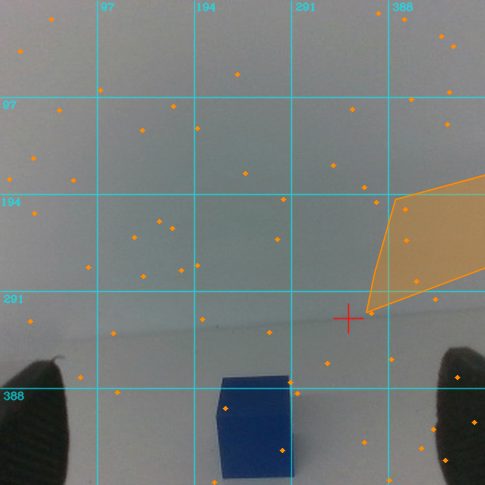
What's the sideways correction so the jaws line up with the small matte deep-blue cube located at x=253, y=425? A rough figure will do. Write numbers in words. One centimetre to the right
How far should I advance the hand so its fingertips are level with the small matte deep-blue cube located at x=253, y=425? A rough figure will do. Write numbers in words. Twenty-four centimetres
